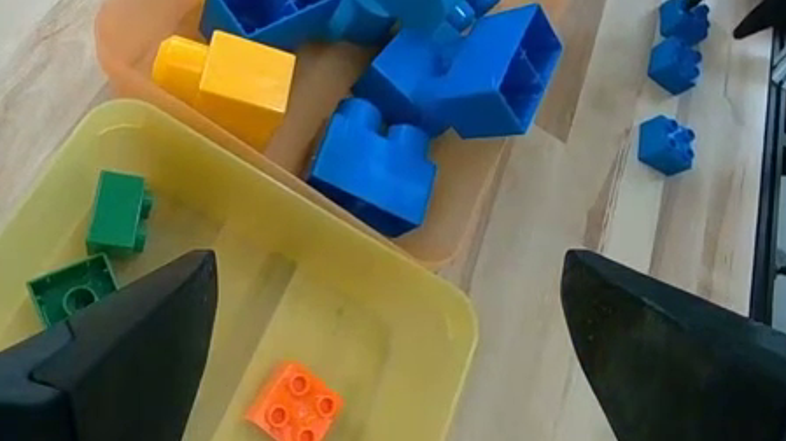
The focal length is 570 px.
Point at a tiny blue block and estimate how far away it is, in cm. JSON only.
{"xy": [664, 137], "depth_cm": 40.2}
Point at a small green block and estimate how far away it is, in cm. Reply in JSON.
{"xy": [72, 287], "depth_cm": 23.4}
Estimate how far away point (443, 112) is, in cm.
29.7
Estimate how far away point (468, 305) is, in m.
0.248
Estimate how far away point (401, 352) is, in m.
0.294
